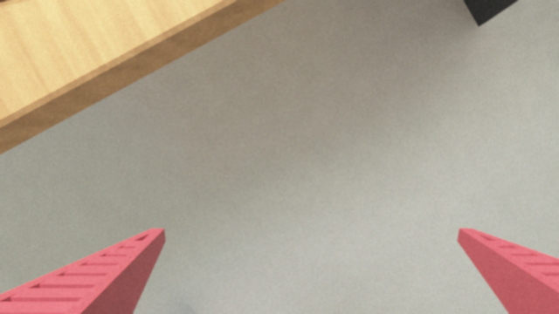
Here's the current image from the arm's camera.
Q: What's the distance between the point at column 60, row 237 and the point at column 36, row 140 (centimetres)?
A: Close to 26.9 centimetres.
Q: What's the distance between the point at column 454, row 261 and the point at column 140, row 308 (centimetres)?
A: Close to 85.9 centimetres.
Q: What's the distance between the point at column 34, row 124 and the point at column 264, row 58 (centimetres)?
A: Close to 82.1 centimetres.
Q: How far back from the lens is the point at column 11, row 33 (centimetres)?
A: It's about 14.3 centimetres away.
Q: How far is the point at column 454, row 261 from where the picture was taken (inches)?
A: That's 36.5 inches.
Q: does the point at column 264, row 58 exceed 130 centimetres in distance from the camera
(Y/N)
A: N
